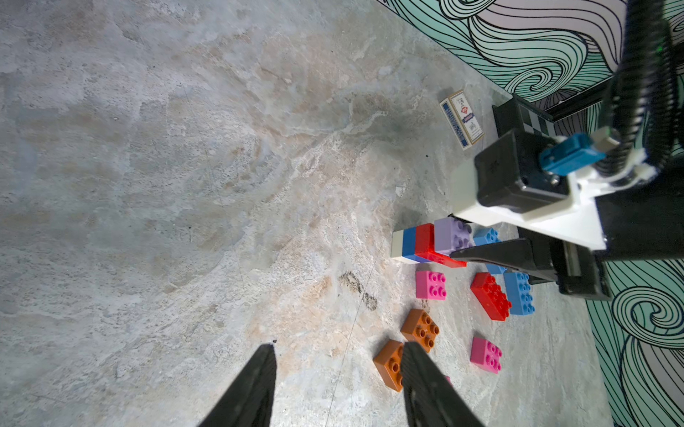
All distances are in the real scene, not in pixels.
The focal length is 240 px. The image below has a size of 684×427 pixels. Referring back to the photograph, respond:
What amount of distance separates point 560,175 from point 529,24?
56.3 cm

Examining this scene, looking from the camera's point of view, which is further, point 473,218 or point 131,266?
point 131,266

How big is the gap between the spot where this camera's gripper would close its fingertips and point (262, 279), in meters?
0.14

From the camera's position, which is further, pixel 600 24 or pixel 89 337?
pixel 600 24

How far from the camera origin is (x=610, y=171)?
0.410ft

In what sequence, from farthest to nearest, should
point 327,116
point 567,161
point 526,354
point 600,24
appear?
point 600,24 > point 526,354 > point 327,116 > point 567,161

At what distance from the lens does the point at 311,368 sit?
0.23 m

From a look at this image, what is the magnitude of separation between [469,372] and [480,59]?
59.7cm

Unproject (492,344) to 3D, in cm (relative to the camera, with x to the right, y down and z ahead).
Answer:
(21.4, 16.4, 33.0)

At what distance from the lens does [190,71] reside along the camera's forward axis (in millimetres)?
231

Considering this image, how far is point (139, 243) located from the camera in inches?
7.25

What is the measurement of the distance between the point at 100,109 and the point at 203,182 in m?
0.09

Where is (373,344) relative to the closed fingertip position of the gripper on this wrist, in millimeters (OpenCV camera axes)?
(39, 80, 166)

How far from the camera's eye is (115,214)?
181 millimetres

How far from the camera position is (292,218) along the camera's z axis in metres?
0.25

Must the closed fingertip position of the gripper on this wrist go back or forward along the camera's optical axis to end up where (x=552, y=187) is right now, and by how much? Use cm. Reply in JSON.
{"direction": "forward", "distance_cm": 2.8}

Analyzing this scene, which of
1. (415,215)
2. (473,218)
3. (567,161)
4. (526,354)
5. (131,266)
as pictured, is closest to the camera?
(567,161)

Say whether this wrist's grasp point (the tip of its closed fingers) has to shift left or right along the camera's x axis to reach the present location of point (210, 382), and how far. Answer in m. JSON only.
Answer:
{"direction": "left", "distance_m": 0.099}

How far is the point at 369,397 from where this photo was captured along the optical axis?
0.25 metres

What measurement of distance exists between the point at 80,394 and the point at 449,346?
14.00 inches

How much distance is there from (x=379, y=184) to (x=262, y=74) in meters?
0.18

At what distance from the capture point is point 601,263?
0.17 meters

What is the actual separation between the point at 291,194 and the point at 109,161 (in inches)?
5.75

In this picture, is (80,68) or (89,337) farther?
(80,68)

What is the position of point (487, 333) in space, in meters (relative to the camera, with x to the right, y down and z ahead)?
(0.226, 0.165, 0.361)

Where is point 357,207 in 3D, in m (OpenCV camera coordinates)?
(0.024, -0.011, 0.291)

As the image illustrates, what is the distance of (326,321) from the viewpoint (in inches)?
9.51
